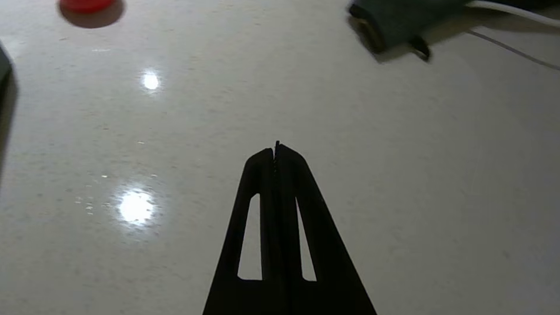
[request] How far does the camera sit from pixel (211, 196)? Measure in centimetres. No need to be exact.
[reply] 38
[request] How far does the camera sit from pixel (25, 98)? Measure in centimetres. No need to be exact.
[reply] 38
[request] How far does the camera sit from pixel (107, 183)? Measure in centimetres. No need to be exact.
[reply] 36
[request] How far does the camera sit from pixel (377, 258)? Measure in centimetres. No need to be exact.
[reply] 39
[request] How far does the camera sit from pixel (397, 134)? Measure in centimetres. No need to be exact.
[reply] 47
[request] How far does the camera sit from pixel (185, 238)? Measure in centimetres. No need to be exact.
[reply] 36
